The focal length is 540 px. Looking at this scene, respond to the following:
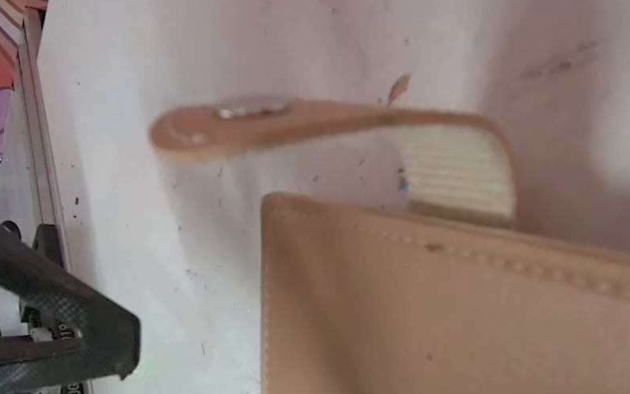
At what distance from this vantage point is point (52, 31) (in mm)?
389

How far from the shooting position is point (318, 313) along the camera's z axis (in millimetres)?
113

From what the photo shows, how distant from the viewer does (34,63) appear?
0.44 meters

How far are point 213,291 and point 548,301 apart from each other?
0.403 ft

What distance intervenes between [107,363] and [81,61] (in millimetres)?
235

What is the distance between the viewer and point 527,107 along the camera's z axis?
91 mm

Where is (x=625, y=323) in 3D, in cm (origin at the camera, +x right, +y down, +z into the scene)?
(3.9, 1.5, 6.7)

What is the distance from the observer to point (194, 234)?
0.627ft

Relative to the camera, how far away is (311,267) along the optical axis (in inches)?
4.46

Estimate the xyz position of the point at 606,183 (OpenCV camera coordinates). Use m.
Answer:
(0.042, -0.001, 0.080)

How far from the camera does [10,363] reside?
0.14 metres

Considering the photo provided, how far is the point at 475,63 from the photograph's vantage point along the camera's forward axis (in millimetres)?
100

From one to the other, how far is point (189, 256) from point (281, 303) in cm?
8.0

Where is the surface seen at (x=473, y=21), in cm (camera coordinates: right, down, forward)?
(2.8, -2.9, 10.1)

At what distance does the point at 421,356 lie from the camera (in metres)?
0.09
